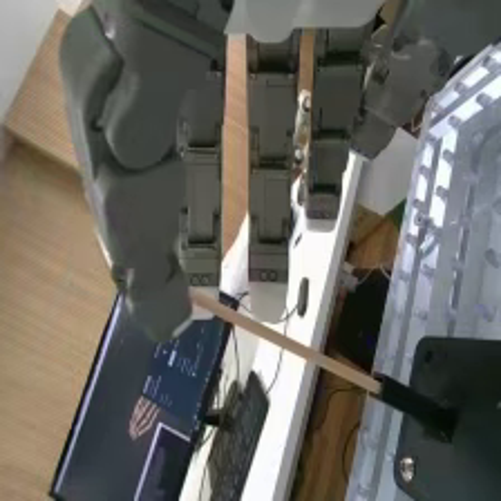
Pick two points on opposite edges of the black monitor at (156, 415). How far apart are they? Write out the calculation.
Actual span ≈ 31.9 cm
Endpoints: (86, 391), (200, 430)
Apparent span = √((200 - 86)² + (430 - 391)²) = 120 px
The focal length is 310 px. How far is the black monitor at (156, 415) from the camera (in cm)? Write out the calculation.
Distance from the camera = focal length · actual span / apparent span = 310 · 31.9 / 120 = 82.4 cm
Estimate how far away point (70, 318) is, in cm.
230.6
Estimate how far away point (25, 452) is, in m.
2.155
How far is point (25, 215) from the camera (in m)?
2.323
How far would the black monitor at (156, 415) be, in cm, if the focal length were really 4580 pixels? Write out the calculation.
Distance from the camera = focal length · actual span / apparent span = 4580 · 31.9 / 120 = 1217.5 cm
